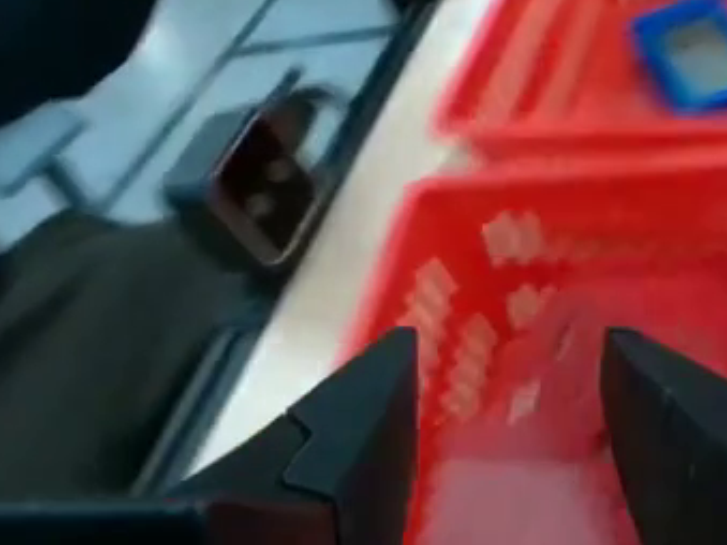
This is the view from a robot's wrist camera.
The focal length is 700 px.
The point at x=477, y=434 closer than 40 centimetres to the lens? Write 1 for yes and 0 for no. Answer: 1
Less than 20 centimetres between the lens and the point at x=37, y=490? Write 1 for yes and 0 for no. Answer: 0
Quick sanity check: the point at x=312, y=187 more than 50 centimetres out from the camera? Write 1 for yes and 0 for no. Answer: 0
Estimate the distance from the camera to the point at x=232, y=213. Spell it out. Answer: twenty-four centimetres
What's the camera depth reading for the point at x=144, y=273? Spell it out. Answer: fifty-eight centimetres
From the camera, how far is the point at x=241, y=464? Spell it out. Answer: seven centimetres
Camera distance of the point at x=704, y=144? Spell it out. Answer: fourteen centimetres
